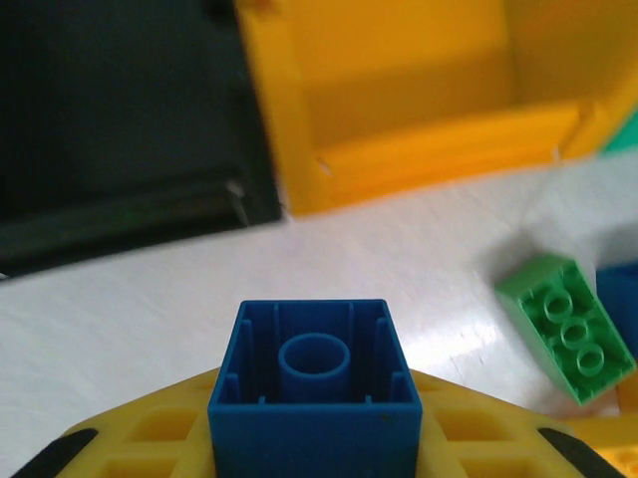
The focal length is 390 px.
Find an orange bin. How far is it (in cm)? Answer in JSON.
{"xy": [399, 80], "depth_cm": 16.7}
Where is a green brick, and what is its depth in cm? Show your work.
Pixel: (563, 324)
Edges: (526, 261), (605, 389)
Span in pixels = sqrt((605 - 526)^2 + (389 - 261)^2) = 150 px
Physical span: about 6.7 cm
Depth = focal length * physical span / span in pixels = 390 * 6.7 / 150 = 17.4 cm
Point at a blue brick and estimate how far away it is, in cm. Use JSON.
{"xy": [314, 383], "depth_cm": 7.7}
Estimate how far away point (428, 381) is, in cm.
8.0
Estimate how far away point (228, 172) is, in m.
0.12
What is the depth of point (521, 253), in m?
0.19
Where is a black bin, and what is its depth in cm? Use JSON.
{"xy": [110, 110], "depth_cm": 16.0}
